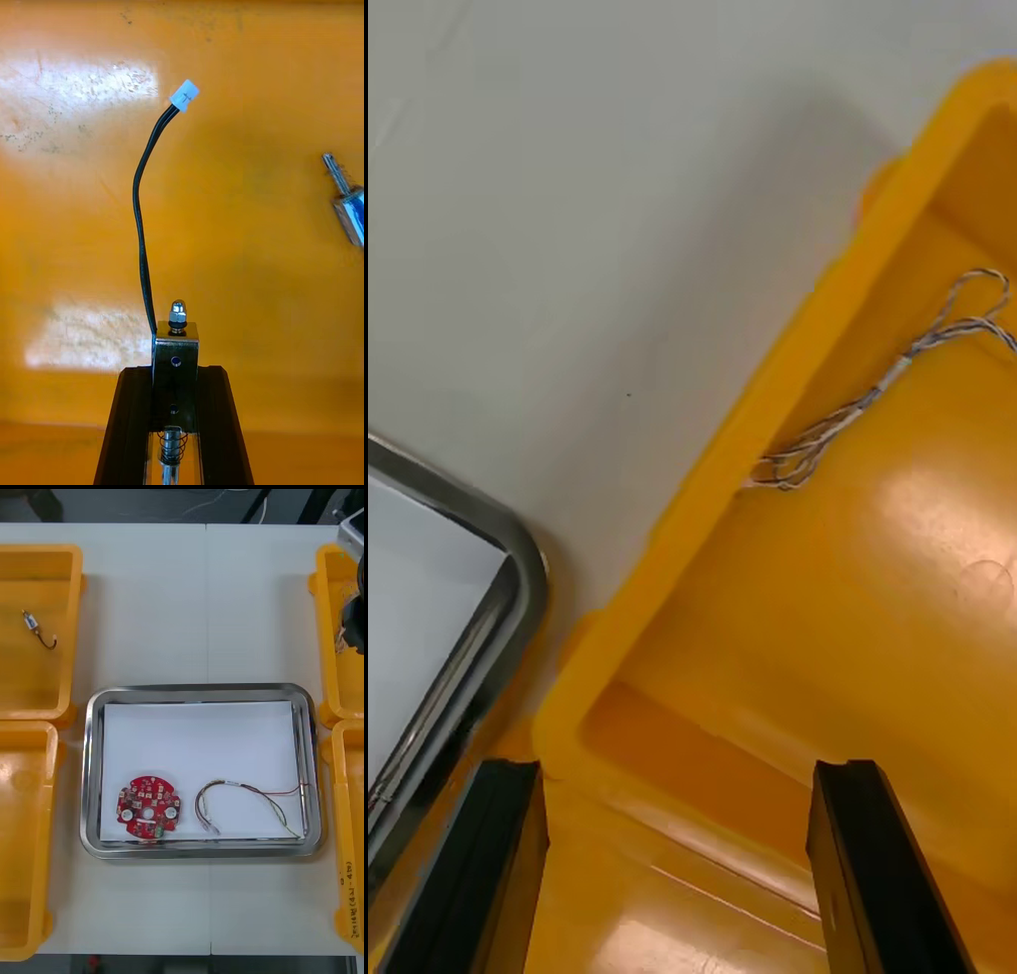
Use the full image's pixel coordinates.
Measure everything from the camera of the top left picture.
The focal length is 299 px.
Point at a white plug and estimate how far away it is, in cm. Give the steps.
Pixel: (184, 95)
Opposite edges: (175, 106), (194, 85)
Apparent size = √((194 - 175)² + (106 - 85)²) = 28 px
True size ≈ 1.3 cm
Distance from the camera = focal length × true size / apparent size = 299 × 1.3 / 28 = 13.9 cm
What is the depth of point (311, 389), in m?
0.21
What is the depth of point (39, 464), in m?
0.20
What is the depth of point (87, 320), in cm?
19.1
